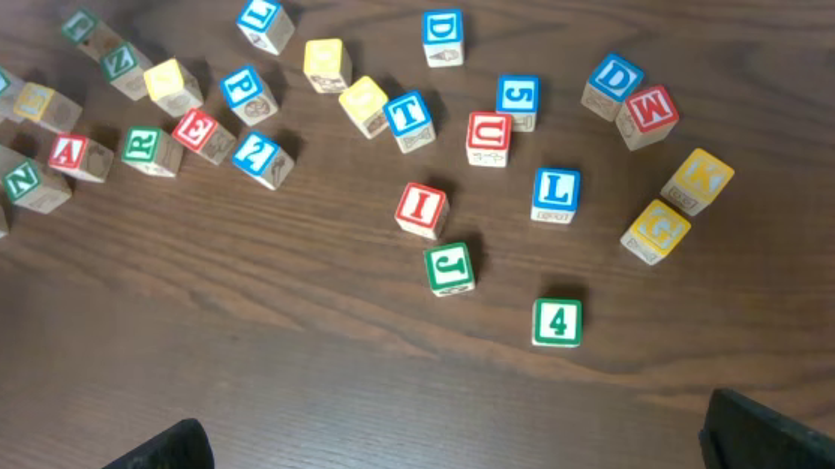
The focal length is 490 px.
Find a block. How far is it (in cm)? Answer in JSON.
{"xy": [660, 227], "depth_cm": 32.7}
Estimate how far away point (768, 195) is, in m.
0.353
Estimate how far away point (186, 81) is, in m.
0.405
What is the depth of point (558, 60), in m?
0.393
